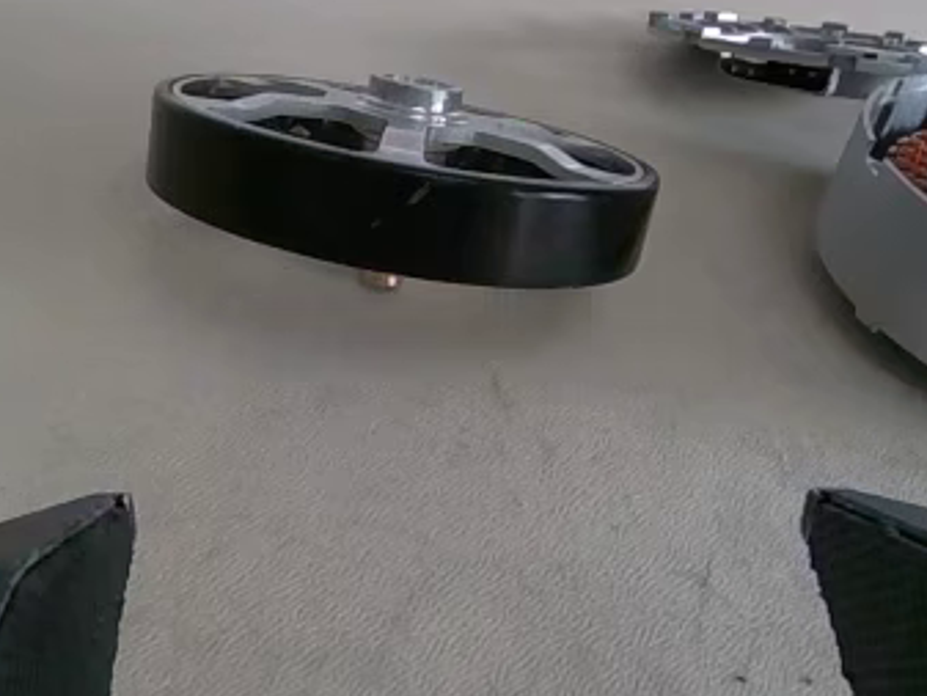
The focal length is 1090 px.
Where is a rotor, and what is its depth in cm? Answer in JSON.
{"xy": [402, 177], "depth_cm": 14.4}
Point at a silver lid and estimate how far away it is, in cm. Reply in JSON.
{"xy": [829, 42], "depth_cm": 26.5}
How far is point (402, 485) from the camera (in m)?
0.152
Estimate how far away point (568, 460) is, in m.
0.161
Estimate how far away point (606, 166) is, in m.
0.194
